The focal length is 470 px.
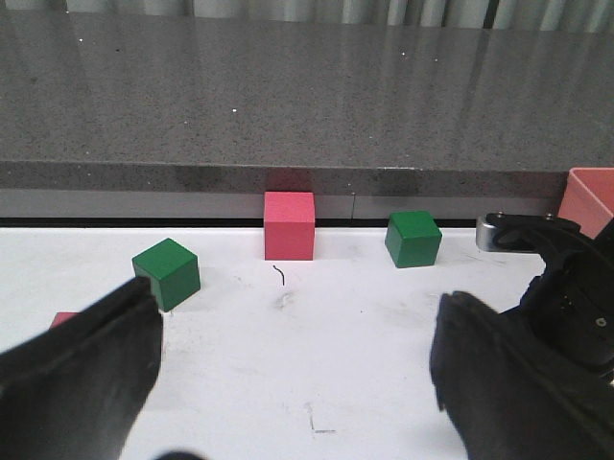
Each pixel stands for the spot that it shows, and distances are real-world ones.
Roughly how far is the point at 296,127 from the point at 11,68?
0.497 metres

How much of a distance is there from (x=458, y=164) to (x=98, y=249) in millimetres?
455

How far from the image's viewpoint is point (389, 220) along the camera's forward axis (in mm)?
642

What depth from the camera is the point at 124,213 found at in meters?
0.612

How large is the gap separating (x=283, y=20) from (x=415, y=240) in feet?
2.452

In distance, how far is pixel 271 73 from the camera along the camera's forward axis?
0.816 meters

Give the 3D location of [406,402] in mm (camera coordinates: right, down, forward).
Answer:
(89, 176, 429)

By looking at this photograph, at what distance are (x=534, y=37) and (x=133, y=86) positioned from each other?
34.12 inches

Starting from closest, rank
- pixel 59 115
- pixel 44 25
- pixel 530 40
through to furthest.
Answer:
pixel 59 115, pixel 44 25, pixel 530 40

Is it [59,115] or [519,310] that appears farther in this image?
[59,115]

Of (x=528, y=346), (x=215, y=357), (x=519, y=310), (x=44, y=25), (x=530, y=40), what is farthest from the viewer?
(x=530, y=40)

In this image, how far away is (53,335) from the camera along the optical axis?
0.252ft

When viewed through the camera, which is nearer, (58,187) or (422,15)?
(58,187)

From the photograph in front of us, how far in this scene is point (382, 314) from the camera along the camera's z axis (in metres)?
0.512

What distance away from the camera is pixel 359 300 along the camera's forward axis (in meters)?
0.527

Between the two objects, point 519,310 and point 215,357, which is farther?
point 215,357

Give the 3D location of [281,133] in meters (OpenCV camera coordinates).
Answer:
(-0.036, -0.102, 0.638)

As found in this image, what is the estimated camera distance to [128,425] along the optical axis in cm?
9.6

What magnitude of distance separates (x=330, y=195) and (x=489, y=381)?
0.520m

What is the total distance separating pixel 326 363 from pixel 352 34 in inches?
30.64

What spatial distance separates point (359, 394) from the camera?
43.4cm

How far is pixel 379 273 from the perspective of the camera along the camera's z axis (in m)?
0.563

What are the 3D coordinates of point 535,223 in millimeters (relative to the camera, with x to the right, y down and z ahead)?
(168, 11, 348)
